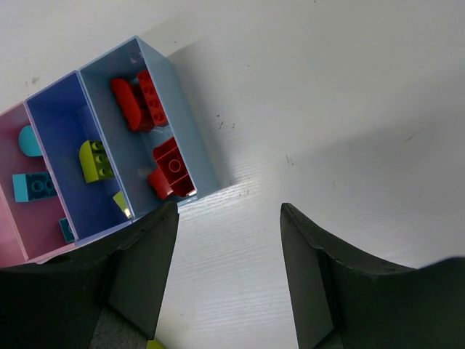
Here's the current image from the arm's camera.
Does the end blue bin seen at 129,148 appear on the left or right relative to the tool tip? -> left
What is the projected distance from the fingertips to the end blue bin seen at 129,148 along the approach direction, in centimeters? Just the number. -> 14.0
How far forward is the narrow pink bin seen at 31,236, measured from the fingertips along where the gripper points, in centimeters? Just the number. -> 7.1
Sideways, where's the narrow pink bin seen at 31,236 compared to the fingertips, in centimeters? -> 23.6 left
